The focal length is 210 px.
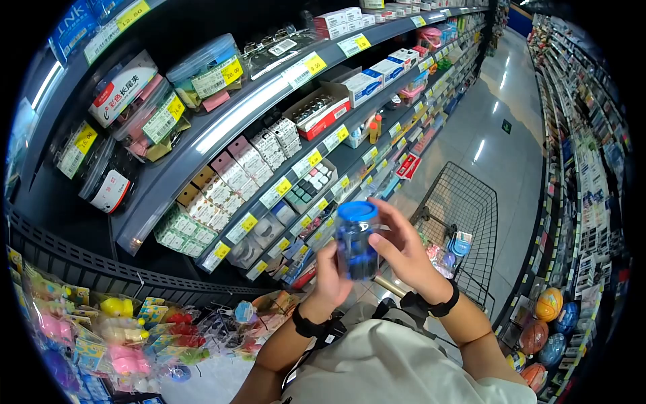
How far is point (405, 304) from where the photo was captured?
317mm

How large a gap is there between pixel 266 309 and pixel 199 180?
1.956 ft

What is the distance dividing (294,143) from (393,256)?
0.347m

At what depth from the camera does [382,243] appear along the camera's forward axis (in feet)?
0.868

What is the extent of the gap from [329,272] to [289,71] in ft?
1.087

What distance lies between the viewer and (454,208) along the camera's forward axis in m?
1.084

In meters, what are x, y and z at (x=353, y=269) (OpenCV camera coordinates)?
(0.050, 0.103, 0.310)

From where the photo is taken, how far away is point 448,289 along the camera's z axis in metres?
0.264

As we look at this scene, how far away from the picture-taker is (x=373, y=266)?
0.315m

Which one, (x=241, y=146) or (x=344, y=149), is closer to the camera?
(x=241, y=146)

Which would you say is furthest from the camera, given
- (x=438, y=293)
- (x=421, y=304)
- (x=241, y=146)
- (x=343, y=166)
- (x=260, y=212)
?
(x=343, y=166)

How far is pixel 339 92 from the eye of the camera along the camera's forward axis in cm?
52.9

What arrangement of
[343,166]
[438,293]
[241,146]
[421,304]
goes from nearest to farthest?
[438,293] → [421,304] → [241,146] → [343,166]

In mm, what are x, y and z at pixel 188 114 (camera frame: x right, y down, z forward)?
(-213, -143, 262)

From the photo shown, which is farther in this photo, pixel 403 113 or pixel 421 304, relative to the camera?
pixel 403 113

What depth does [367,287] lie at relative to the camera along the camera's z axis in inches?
54.30

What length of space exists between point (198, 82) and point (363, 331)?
508 mm

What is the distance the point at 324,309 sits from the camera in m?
0.327

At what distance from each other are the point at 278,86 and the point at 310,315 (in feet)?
1.273

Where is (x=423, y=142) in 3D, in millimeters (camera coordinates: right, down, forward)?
(797, -472, 1425)

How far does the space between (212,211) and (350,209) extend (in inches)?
11.75

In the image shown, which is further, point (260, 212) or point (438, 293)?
point (260, 212)

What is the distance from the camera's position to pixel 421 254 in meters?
0.269
